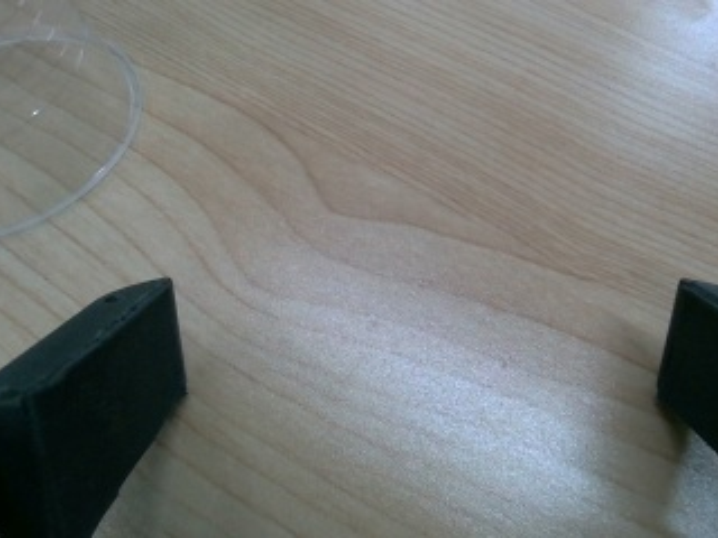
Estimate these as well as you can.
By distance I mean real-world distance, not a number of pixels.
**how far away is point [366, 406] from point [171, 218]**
~6.2 centimeters

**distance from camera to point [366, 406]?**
~9.4 centimeters

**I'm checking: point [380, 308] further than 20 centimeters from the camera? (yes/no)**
No

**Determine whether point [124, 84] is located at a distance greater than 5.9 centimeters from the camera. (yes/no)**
Yes

